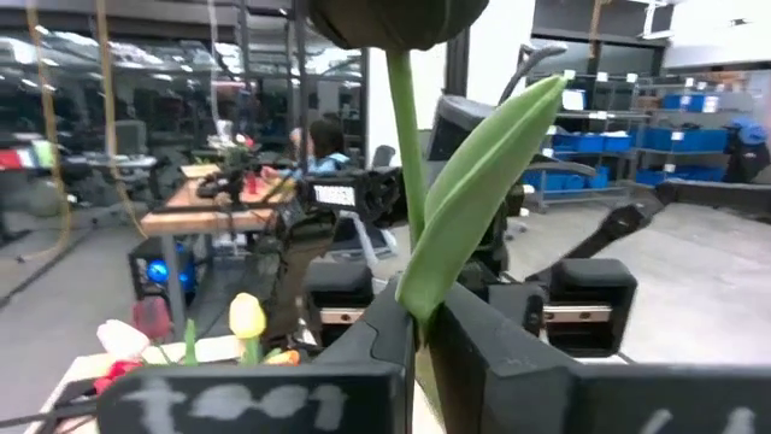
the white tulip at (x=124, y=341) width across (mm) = 33
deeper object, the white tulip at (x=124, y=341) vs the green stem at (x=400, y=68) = white tulip
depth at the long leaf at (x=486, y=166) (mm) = 76
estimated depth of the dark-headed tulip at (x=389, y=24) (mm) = 74
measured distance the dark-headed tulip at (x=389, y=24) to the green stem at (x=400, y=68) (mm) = 9
